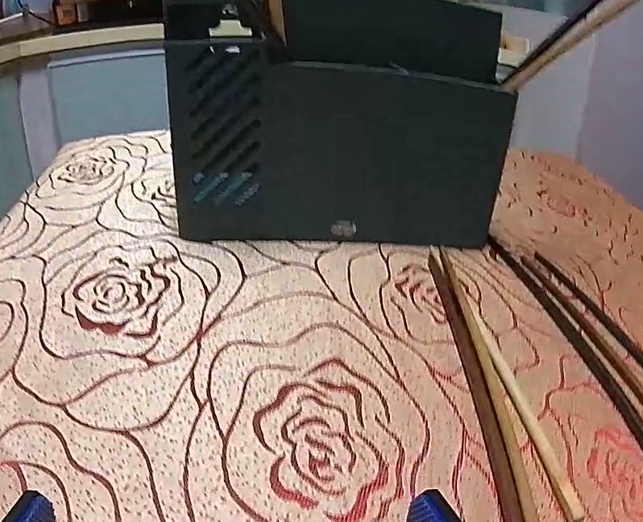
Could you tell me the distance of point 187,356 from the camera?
8.37 inches

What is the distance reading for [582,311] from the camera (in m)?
0.286

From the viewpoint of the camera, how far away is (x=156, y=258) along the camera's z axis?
28.6cm

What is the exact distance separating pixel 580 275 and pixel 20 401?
35.7 centimetres

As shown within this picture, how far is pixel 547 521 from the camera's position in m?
0.154

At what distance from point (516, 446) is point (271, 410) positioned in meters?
0.104

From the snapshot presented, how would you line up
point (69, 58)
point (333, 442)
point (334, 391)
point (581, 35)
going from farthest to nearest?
point (69, 58), point (581, 35), point (334, 391), point (333, 442)

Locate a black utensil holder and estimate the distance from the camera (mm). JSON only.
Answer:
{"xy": [339, 146], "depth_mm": 287}

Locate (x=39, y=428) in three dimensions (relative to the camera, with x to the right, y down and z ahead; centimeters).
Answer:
(-11.1, 6.4, 16.5)

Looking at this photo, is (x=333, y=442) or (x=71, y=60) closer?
(x=333, y=442)

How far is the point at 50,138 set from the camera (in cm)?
105.2

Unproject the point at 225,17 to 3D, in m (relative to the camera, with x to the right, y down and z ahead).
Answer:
(-0.046, -0.138, 0.250)

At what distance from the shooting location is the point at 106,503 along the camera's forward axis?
14.1cm

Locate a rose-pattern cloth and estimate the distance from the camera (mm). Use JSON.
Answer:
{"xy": [147, 397], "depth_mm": 188}

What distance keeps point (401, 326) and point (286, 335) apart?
0.060 m

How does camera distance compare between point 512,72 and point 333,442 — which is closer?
point 333,442

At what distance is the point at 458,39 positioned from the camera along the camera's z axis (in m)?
0.300

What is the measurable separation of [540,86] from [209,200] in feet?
3.387

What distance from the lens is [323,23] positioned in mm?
286
